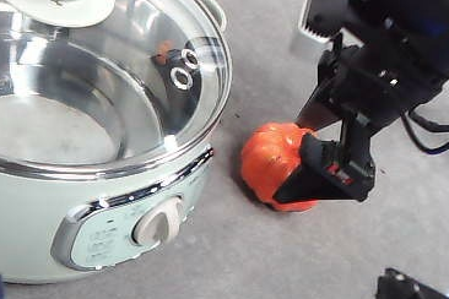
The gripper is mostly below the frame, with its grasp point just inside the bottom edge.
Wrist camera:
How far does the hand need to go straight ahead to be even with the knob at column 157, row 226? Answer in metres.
0.205 metres
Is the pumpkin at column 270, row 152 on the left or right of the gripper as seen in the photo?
Right
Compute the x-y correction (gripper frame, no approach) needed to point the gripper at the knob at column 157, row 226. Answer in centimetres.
Left by 2.2 centimetres, then down by 8.1 centimetres
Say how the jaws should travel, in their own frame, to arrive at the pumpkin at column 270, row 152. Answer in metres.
Right by 0.067 metres, then down by 0.077 metres, then forward by 0.343 metres
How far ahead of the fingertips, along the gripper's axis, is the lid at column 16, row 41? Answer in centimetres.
34.5 centimetres
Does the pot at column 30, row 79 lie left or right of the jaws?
Left
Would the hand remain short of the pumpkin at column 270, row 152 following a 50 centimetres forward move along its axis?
No
